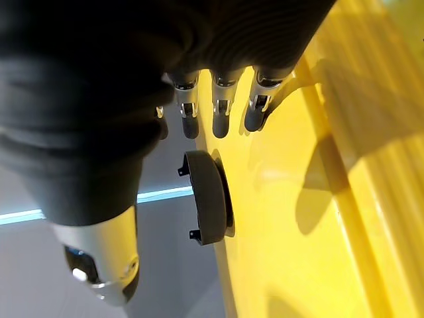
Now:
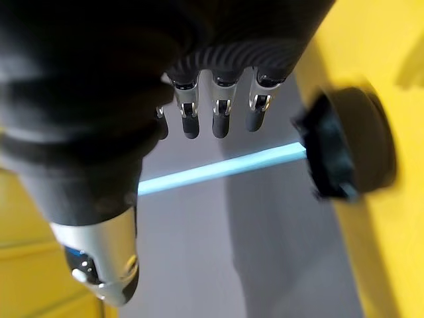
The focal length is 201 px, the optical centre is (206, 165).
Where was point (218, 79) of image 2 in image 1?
on the gripper
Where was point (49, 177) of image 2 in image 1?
on the gripper
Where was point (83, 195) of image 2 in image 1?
on the gripper
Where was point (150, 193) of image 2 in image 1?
[27, 226]
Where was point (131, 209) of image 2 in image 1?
on the gripper
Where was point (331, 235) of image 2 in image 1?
[216, 267]
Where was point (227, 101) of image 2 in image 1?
on the gripper
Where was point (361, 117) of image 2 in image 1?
[215, 179]
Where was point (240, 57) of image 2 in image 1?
on the gripper
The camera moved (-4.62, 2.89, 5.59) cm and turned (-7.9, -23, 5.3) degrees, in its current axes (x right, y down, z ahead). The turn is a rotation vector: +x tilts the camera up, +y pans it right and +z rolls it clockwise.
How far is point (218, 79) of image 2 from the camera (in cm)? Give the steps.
In image 1: it moves with the camera, so can't triangulate
Estimated depth: about 13.7 cm
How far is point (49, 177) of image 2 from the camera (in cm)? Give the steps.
In image 1: it moves with the camera, so can't triangulate
Estimated depth: about 5.3 cm
